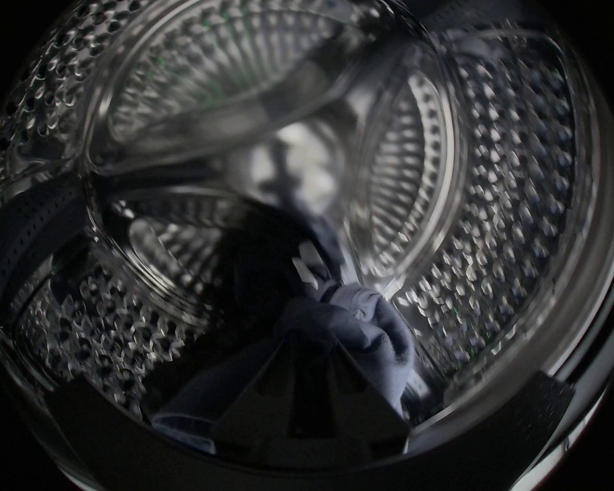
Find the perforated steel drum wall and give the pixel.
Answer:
(512, 192)

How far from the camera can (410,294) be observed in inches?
10.09

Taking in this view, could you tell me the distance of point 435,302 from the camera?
0.216m

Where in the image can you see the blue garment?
(371,326)

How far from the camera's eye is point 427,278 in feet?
0.781

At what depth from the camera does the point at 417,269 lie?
255mm
